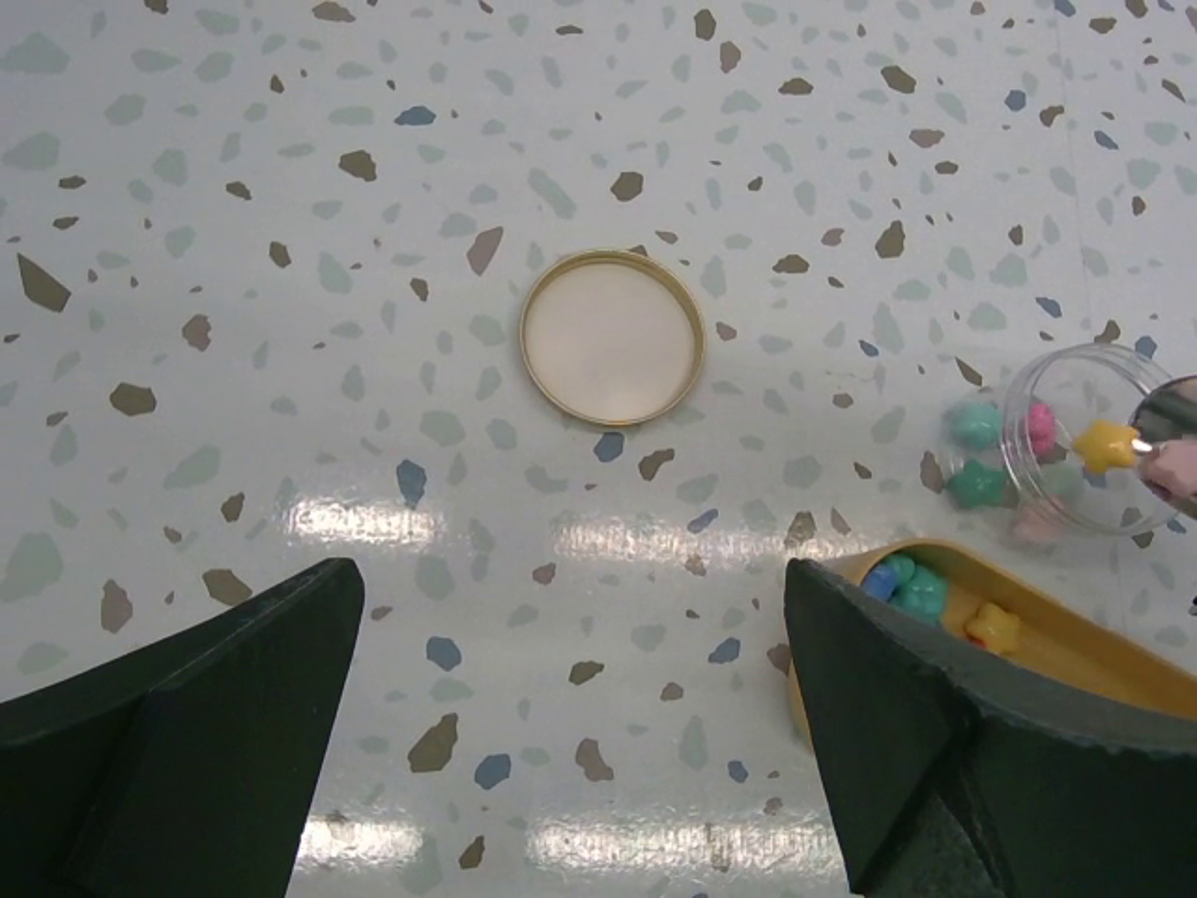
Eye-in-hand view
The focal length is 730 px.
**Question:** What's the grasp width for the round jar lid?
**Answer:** 8.6 cm.

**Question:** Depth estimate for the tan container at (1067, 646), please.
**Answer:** 32.9 cm.

